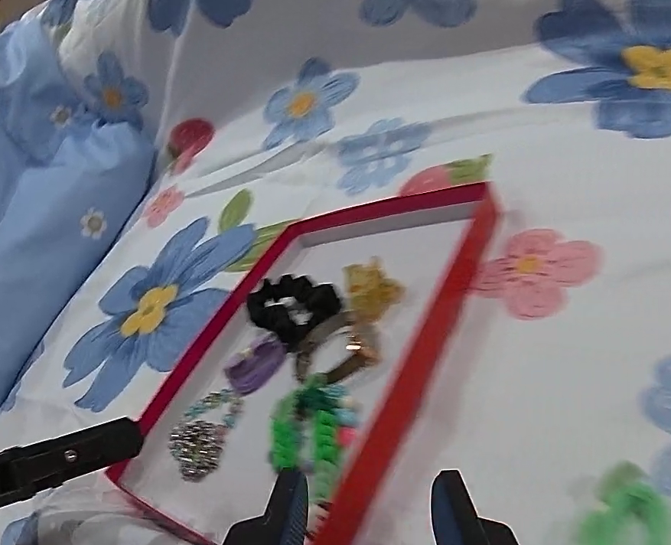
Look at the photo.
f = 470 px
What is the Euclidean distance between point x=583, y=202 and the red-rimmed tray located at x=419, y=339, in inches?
6.3 inches
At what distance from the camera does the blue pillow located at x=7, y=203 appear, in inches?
28.5 inches
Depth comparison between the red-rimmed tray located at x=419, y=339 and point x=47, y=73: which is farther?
point x=47, y=73
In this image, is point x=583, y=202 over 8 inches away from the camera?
yes
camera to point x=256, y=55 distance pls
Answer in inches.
23.6 inches
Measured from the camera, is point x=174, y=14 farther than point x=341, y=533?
yes
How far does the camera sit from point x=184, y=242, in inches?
22.7 inches
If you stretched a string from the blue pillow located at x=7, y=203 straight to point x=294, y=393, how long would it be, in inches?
30.9 inches
